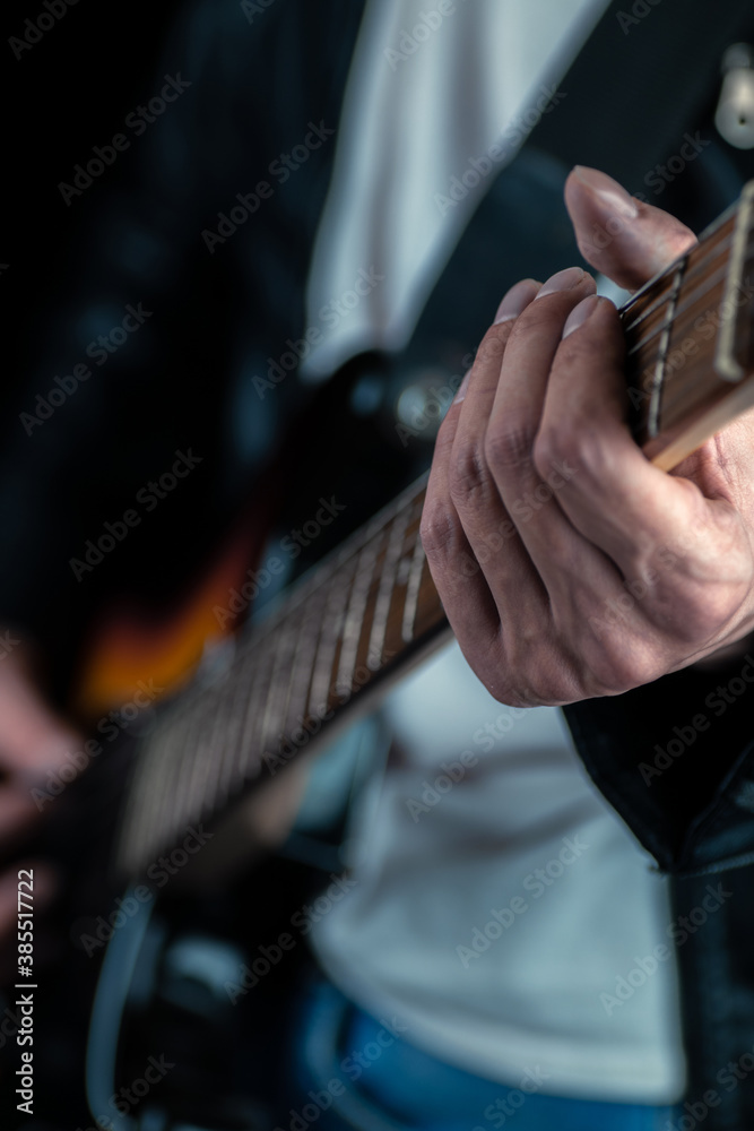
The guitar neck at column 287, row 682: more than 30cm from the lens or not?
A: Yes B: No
A
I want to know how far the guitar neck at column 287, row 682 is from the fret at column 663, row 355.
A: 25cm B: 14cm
A
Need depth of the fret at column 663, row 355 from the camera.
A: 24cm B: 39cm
A
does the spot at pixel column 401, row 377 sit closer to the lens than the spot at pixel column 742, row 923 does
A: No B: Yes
A
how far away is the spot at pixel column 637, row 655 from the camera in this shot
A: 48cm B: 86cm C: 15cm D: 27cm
D
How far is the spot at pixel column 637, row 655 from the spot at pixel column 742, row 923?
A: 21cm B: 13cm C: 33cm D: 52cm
A
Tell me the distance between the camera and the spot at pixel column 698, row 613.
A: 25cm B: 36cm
A
